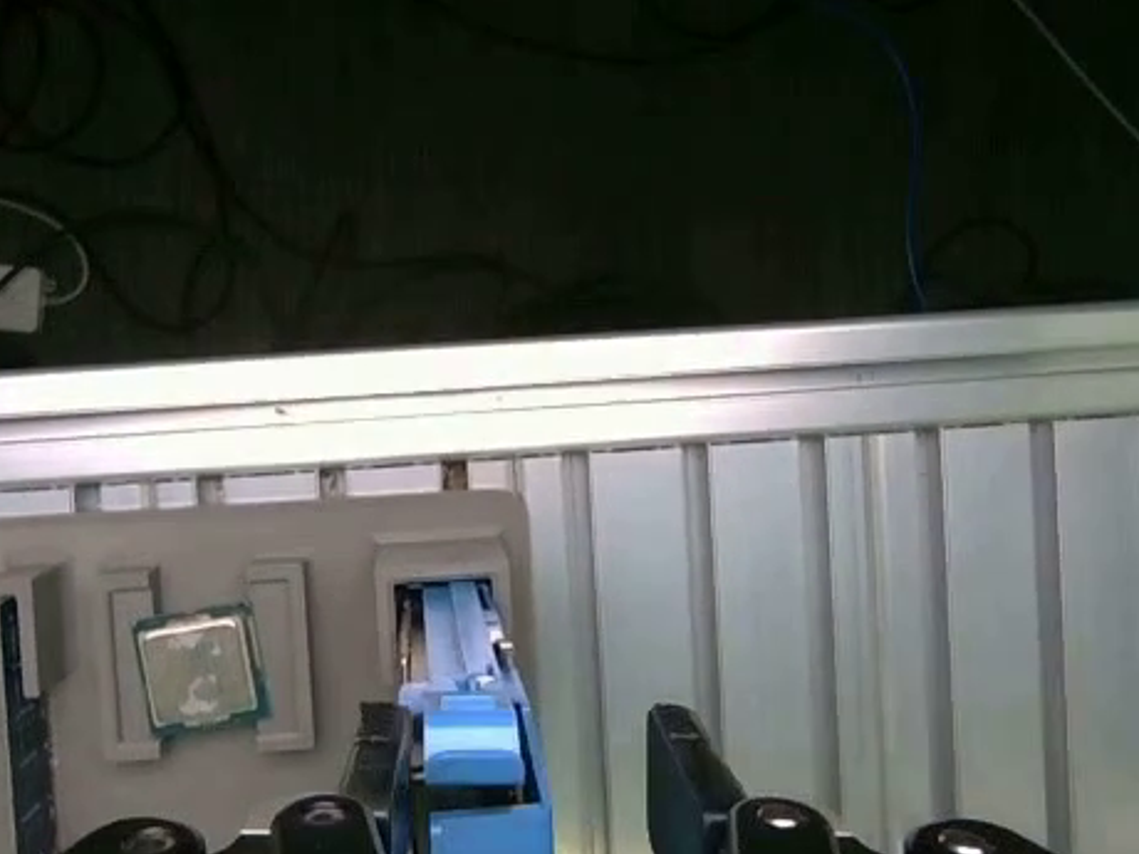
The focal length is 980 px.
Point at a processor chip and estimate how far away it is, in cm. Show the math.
Position in the image: (201, 657)
Endpoints: (144, 679), (256, 660)
Span in the image = √((256 − 144)² + (679 − 660)²) = 114 px
Physical span ≈ 3.5 cm
Distance from the camera = focal length × physical span ÷ span in the image = 980 × 3.5 ÷ 114 = 30.1 cm
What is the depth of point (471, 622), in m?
0.25
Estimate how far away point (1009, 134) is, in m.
1.20
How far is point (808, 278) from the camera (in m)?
1.19
